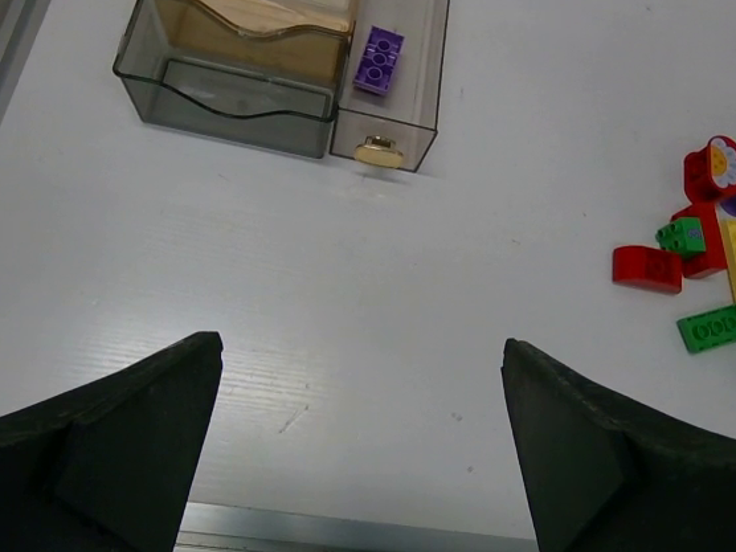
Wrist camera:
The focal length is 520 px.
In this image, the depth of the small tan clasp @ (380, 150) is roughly 414mm.
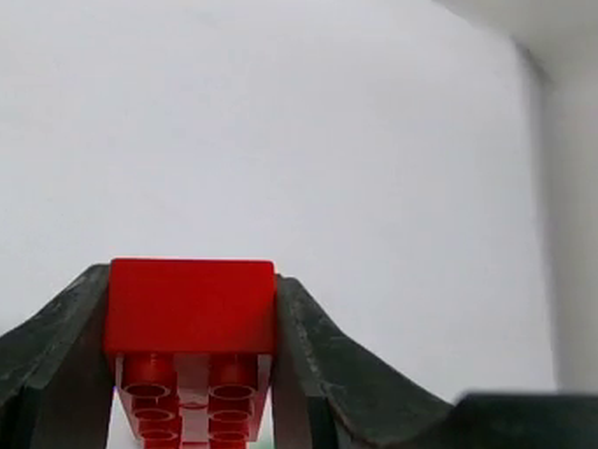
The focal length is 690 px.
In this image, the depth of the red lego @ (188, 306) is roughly 125mm.
